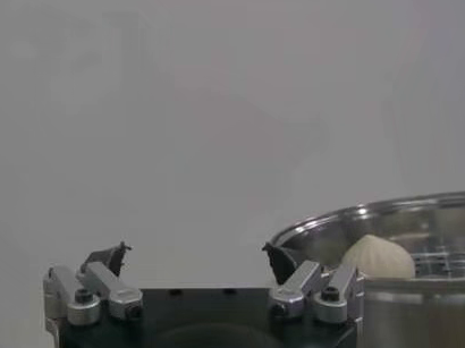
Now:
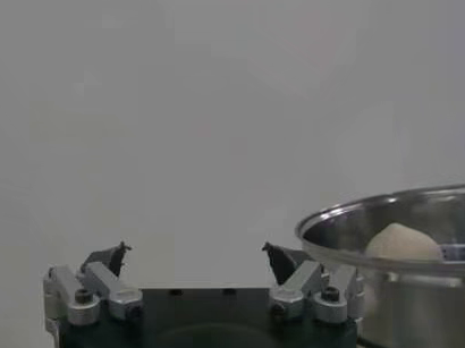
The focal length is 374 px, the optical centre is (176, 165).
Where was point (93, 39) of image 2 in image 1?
[78, 58]
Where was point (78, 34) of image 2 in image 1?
[63, 54]
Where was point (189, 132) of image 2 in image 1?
[173, 146]
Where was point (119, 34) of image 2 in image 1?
[103, 53]
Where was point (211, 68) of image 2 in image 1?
[193, 84]
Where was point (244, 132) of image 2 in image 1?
[226, 145]
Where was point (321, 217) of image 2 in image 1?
[296, 230]
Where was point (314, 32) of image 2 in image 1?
[292, 47]
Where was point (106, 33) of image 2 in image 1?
[90, 52]
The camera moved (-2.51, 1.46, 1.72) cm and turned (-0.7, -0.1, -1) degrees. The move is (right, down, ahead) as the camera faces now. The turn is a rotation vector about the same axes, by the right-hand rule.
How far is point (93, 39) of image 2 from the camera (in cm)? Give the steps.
Same point in image 1: (78, 58)
Lens distortion: small
Corrected for the turn = (78, 58) rotated by (0.7, 0.1, 1) degrees = (80, 51)
Shift in x = 80 - 93 = -13 px
Pixels from centre = 80 - 176 = -96 px
Depth = (focal length * move right - pixels from centre * move ahead) / shift = (374 * (-2.51) - (-96) * 1.72) / (-13) = (-938.74 - (-165.12)) / (-13) = -773.62 / (-13) = 59.5 cm
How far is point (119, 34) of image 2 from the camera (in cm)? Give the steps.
Same point in image 1: (103, 53)
Lens distortion: small
Corrected for the turn = (103, 53) rotated by (0.7, 0.1, 1) degrees = (105, 47)
Shift in x = 105 - 119 = -14 px
Pixels from centre = 105 - 176 = -71 px
Depth = (focal length * move right - pixels from centre * move ahead) / shift = (374 * (-2.51) - (-71) * 1.72) / (-14) = (-938.74 - (-122.12)) / (-14) = -816.62 / (-14) = 58.3 cm
